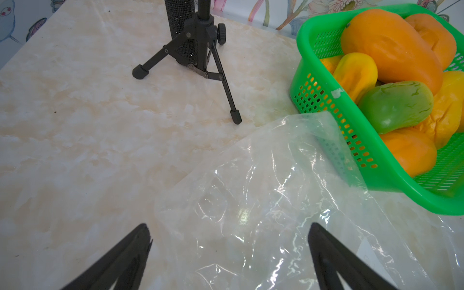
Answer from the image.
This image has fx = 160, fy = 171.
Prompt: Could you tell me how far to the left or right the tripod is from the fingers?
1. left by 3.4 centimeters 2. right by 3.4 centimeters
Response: 1

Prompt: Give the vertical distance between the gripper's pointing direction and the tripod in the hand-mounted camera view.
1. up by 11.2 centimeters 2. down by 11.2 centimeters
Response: 1

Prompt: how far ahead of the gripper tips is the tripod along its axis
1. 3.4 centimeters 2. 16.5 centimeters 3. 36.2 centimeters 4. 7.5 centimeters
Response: 2

